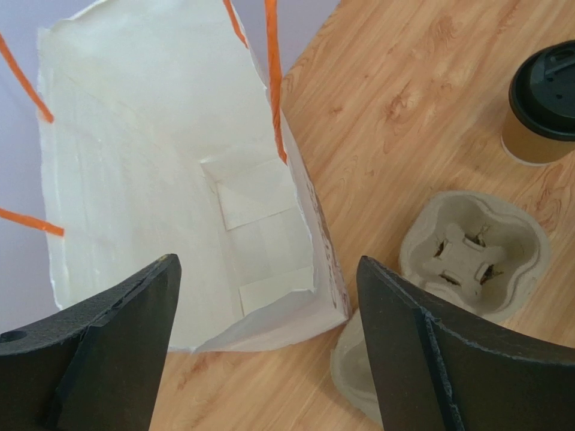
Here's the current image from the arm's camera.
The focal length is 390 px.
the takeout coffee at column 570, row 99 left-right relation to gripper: Right
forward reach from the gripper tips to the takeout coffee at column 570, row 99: 192mm
